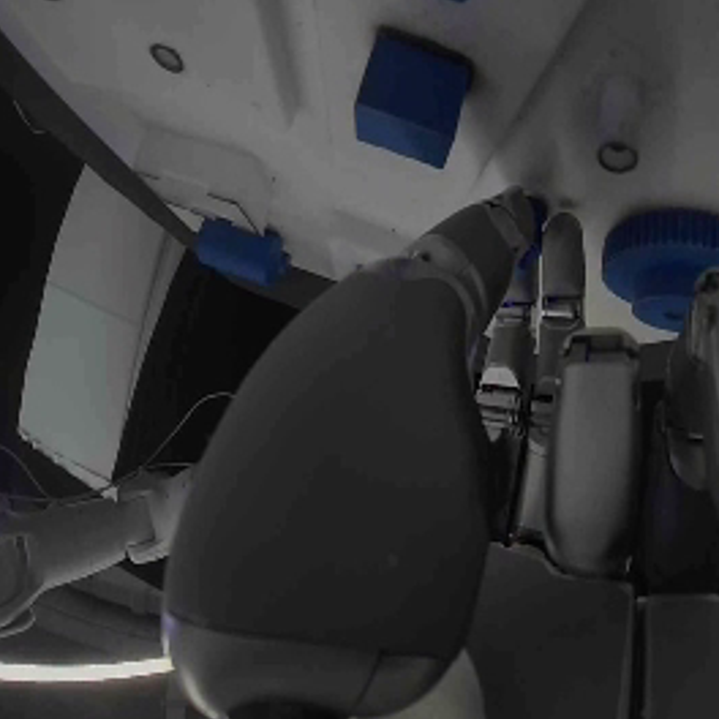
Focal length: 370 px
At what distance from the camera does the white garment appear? I'd need a view that shows the white garment, and this one doesn't.
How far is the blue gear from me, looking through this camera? Estimated at 3.4 inches.
